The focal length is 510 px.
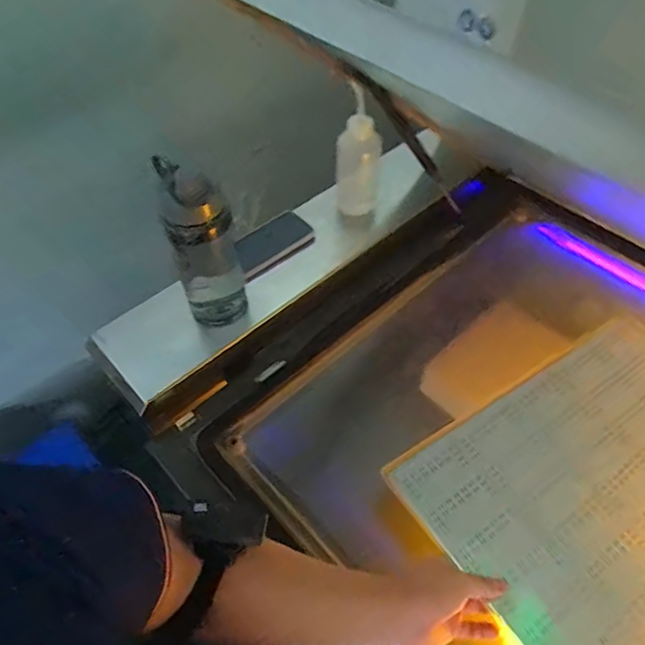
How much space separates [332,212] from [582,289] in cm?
50.4

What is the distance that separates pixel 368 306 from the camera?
81.8cm

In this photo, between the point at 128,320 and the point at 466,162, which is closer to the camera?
the point at 128,320

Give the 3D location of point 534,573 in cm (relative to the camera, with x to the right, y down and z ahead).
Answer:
(22.7, 26.8, 54.3)

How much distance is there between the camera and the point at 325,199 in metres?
0.897

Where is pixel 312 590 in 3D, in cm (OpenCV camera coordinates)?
(-1.0, 26.2, 49.5)

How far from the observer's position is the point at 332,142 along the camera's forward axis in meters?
0.831

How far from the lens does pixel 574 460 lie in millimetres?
636

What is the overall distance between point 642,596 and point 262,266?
0.636m

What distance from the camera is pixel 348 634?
0.487 metres

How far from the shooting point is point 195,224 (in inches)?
24.17

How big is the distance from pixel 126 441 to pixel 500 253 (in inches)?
26.92

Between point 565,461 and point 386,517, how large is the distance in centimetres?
24.0

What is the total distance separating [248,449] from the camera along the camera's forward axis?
0.691 metres

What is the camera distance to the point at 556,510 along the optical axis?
1.934 ft

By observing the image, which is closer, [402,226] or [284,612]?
[284,612]

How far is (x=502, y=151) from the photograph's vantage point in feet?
2.931

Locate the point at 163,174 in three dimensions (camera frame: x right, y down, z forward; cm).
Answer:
(-19.3, -17.9, 61.2)

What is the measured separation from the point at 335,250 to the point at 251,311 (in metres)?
0.192

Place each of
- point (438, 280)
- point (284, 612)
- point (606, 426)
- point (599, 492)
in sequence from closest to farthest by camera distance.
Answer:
point (284, 612), point (599, 492), point (606, 426), point (438, 280)

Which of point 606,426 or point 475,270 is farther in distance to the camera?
point 475,270

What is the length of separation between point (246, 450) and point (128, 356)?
225 mm

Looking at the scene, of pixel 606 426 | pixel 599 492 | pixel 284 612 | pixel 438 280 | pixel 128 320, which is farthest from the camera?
pixel 438 280
